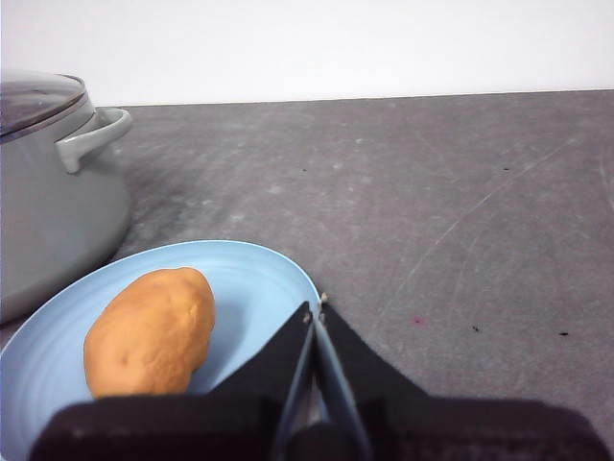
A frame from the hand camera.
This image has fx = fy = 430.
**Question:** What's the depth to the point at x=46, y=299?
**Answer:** ~32.4 cm

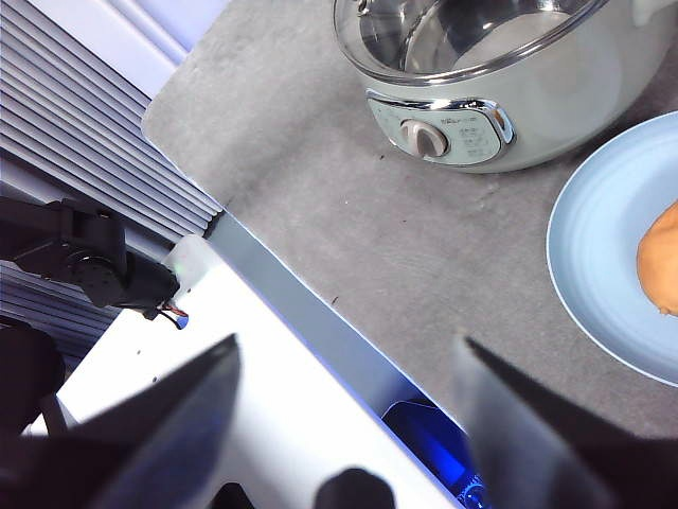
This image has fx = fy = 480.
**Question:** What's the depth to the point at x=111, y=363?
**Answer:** ~58.3 cm

